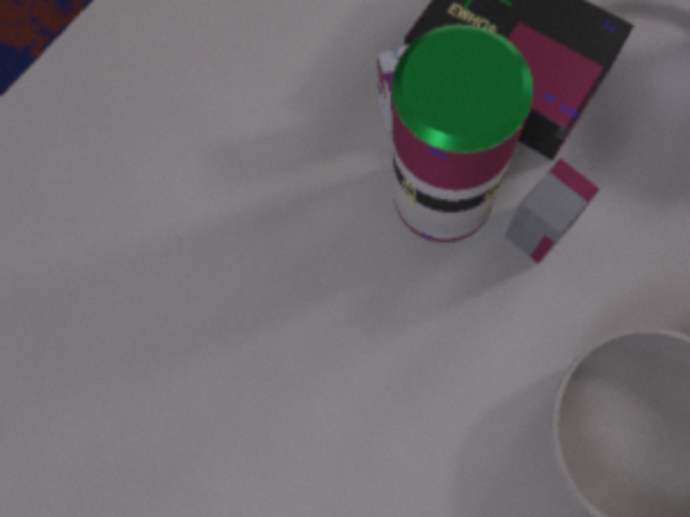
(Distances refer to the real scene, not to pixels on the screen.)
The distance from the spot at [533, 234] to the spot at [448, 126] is 0.11 metres.
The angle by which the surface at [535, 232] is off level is 89 deg.
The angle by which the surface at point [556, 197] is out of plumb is 90 deg.
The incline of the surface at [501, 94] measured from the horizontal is 0 deg.
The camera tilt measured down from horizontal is 75 deg.
